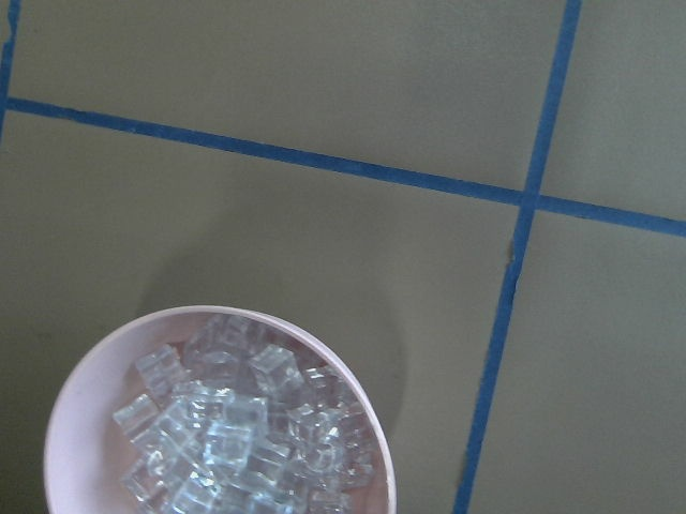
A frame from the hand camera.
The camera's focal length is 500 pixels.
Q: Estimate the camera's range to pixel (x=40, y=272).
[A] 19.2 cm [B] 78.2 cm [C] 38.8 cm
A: [C]
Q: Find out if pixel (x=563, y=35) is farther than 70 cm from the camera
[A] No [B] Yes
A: [A]
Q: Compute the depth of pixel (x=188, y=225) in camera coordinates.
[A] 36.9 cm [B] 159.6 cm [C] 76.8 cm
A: [A]
